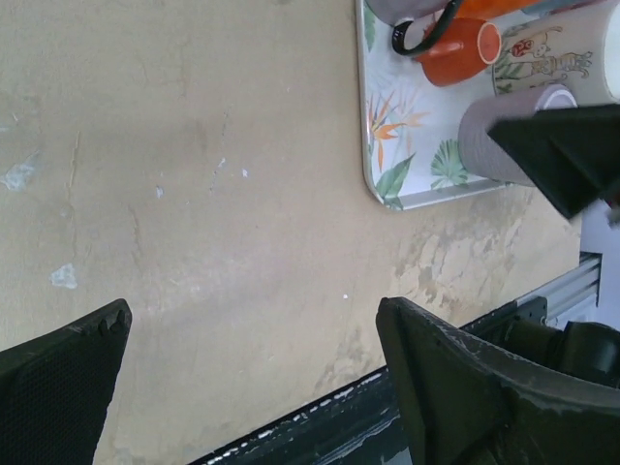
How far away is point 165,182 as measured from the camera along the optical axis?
0.30 meters

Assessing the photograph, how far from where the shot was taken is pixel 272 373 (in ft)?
1.24

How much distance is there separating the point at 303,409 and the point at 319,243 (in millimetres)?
164

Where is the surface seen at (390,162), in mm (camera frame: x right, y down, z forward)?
(81, -71, 427)

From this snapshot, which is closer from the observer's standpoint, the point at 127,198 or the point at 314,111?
the point at 127,198

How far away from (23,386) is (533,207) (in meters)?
0.66

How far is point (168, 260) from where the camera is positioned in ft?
1.00

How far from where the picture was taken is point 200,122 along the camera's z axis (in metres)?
0.31

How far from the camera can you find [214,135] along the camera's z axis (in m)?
0.32

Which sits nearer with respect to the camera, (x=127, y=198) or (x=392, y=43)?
(x=127, y=198)

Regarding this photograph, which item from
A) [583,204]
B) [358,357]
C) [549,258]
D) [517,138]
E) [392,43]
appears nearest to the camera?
[583,204]

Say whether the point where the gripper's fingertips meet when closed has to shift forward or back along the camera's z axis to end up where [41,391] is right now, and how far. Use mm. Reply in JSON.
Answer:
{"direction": "back", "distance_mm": 57}

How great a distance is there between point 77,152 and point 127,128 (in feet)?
0.12

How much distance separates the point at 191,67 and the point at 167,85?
0.077ft

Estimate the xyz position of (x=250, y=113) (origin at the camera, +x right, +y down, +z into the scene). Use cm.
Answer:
(-4.8, -9.4, 33.1)

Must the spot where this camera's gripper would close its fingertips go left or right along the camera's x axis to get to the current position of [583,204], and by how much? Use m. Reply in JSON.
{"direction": "right", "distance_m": 0.179}

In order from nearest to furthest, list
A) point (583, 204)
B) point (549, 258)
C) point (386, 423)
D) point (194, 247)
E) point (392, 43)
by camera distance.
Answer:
point (583, 204)
point (194, 247)
point (392, 43)
point (386, 423)
point (549, 258)

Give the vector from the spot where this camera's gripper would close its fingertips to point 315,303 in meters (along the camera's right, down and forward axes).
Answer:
(0.021, 0.041, 0.249)

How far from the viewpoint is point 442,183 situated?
47.9 cm

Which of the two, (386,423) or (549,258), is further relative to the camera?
(549,258)

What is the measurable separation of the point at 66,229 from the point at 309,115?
214mm

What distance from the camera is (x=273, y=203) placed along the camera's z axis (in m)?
0.35

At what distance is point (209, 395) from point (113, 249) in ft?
0.49

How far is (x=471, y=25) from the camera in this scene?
1.306ft

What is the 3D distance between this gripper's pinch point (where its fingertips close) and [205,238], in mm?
187

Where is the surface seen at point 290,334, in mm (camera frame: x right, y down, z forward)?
(-19, 94, 383)

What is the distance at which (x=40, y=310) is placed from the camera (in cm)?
25.8
